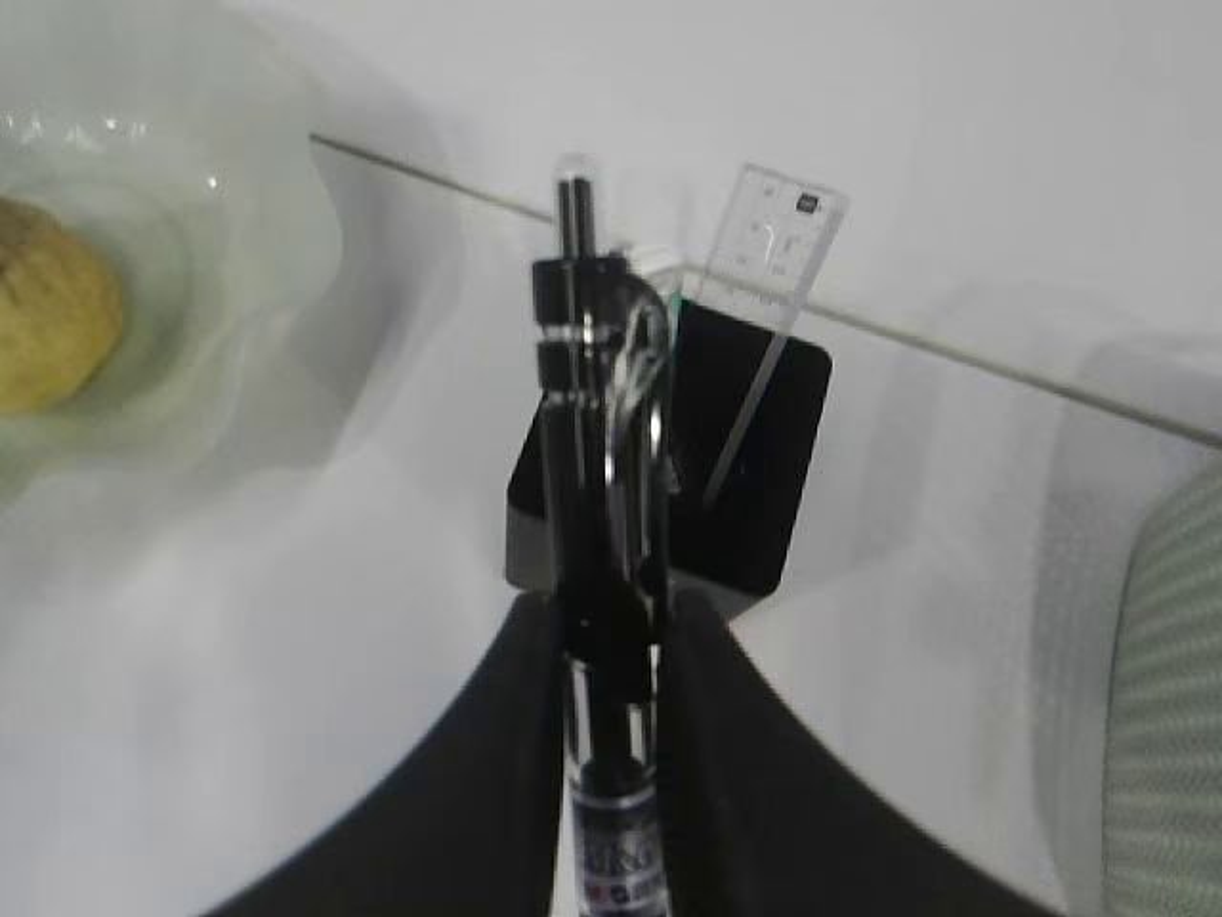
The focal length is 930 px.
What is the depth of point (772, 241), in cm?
24.7
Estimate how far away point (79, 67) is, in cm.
35.6
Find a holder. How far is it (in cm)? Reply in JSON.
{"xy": [764, 449], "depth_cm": 26.2}
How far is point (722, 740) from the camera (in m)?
0.083
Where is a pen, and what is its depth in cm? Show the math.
Location: (594, 423)
Edges: (549, 543), (667, 543)
Size in the image = 667 - 549 = 118 px
True size ≈ 1.4 cm
Depth = focal length * true size / size in the image = 930 * 1.4 / 118 = 11.0 cm
